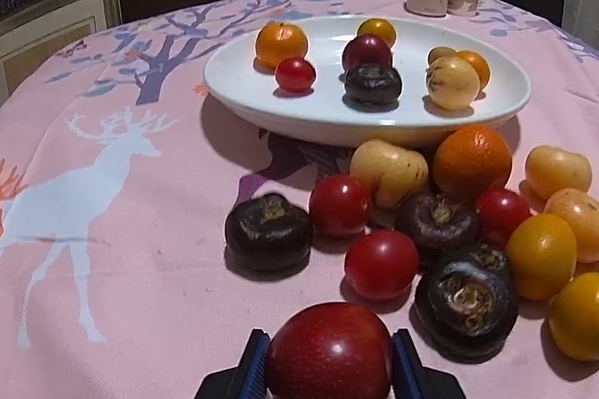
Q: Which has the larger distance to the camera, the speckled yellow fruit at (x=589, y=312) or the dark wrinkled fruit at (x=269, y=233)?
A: The dark wrinkled fruit
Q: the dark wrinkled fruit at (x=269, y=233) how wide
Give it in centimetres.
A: Around 3.8 centimetres
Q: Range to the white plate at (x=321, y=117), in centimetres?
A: Around 19.2 centimetres
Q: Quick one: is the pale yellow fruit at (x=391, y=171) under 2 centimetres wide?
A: Nope
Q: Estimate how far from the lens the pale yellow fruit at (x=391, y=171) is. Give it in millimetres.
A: Around 182 millimetres
